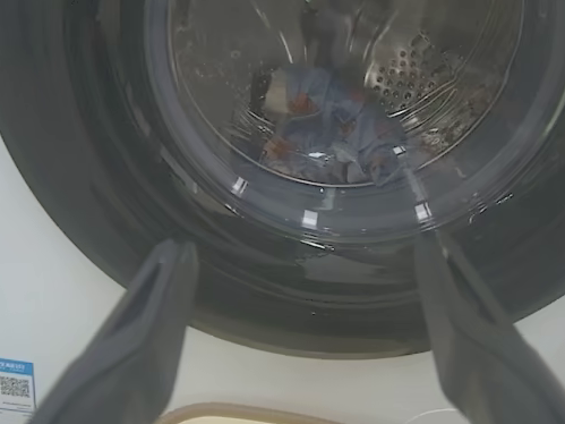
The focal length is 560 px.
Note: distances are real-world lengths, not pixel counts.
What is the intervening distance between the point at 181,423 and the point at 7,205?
233mm

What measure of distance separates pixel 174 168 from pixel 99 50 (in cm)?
9.7

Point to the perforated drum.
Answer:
(424,84)

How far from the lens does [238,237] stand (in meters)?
0.423

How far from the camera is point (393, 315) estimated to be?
440 millimetres

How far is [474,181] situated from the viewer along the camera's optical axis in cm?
42.5

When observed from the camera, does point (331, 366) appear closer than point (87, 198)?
No

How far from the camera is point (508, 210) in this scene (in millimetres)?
411

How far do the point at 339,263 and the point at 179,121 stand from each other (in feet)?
0.529

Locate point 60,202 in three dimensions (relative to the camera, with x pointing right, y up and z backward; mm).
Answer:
(-151, 7, -389)

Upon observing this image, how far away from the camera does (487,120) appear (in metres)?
0.409

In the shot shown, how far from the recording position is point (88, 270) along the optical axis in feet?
1.511

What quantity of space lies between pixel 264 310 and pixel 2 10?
27.3 centimetres

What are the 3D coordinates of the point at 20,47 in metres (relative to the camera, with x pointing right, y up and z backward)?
(-0.155, 0.098, -0.327)

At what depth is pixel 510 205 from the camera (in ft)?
1.347

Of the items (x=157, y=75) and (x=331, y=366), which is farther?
(x=331, y=366)

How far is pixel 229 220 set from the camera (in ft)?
1.378
